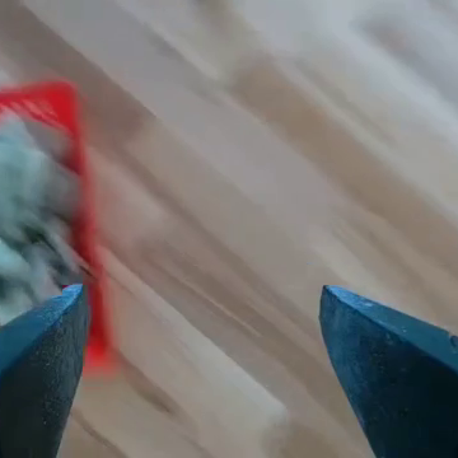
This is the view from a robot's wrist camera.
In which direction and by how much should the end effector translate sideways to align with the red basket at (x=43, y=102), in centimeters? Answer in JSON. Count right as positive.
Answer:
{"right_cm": -8.3}
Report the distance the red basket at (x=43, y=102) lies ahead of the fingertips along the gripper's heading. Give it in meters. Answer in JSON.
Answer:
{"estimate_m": 0.152}
